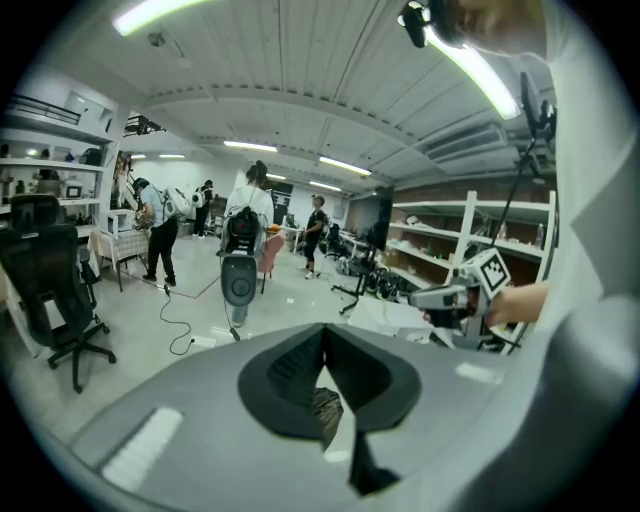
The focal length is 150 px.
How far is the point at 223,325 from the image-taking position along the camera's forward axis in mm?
1274

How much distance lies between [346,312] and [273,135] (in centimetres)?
396.8

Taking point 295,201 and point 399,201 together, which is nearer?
point 399,201

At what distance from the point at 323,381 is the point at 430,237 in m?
2.979

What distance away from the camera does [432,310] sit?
0.802 ft

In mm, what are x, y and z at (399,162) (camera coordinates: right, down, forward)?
(1804, -2056, 2972)

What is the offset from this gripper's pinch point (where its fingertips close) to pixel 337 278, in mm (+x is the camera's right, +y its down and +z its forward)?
(356, 571, 3273)

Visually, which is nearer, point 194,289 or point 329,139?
point 194,289

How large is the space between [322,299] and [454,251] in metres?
2.369

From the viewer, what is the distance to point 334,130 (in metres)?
2.459

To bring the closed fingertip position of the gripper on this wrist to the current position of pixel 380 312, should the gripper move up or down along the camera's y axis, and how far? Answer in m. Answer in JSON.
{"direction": "down", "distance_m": 0.600}

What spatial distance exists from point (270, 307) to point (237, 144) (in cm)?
336.9

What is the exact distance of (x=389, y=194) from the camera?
1.576 meters

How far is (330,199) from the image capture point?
4927mm

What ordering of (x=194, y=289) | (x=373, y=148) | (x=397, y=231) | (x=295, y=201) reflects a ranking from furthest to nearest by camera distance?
1. (x=295, y=201)
2. (x=397, y=231)
3. (x=373, y=148)
4. (x=194, y=289)

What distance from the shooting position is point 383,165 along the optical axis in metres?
3.407

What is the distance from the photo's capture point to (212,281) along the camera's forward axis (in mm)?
1970

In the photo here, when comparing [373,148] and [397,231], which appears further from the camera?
[397,231]

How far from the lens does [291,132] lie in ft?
8.993

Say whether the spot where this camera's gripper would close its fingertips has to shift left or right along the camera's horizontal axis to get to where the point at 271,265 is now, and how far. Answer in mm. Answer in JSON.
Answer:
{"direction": "left", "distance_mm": 751}

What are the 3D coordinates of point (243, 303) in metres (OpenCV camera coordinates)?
(-0.711, 0.479, 1.246)

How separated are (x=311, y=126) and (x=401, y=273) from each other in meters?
3.310

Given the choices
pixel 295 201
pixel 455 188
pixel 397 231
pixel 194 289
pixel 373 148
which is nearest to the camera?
pixel 194 289

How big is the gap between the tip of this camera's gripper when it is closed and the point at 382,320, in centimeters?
146.7

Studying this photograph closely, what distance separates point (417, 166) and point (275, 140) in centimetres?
343.5

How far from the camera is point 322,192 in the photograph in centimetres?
483.2

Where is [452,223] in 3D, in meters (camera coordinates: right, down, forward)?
(2.341, -0.495, 2.178)
